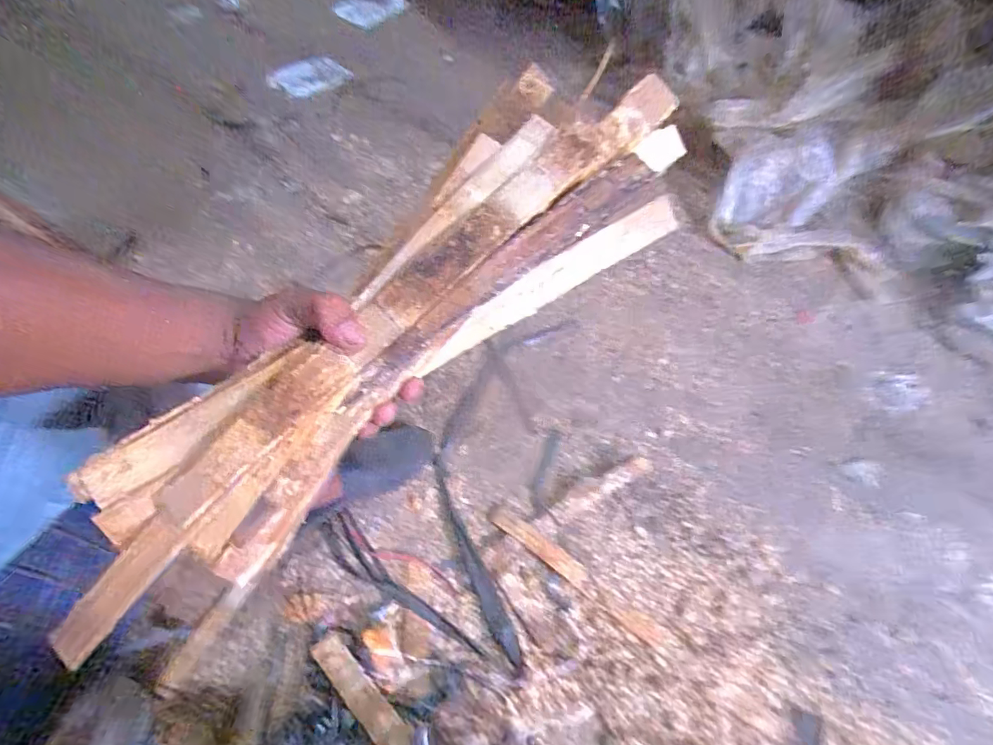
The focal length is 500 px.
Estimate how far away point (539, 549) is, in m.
0.75
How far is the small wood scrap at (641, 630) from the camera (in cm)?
68.2
